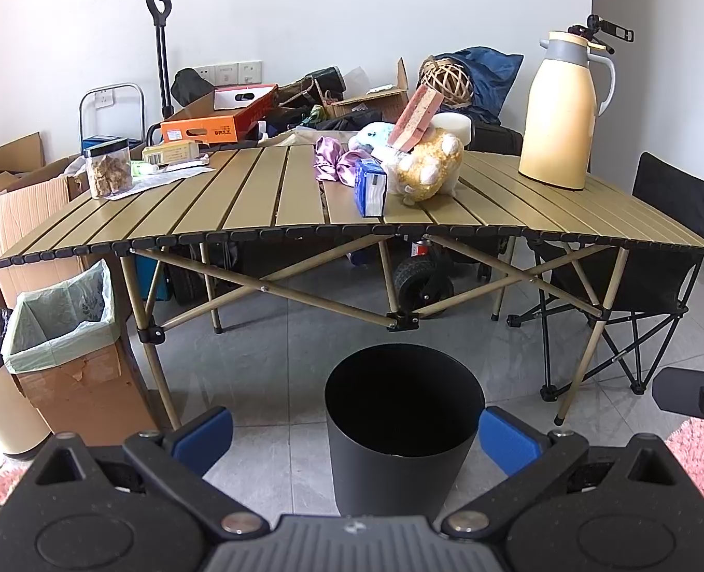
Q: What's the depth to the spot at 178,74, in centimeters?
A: 115.6 centimeters
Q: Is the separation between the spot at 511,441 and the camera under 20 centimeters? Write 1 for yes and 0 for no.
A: 1
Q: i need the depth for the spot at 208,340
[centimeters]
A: 102.9 centimeters
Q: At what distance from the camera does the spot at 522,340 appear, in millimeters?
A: 1051 millimeters
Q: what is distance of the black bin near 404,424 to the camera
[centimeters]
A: 65.2 centimeters
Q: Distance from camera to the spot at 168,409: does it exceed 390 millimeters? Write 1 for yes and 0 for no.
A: 1
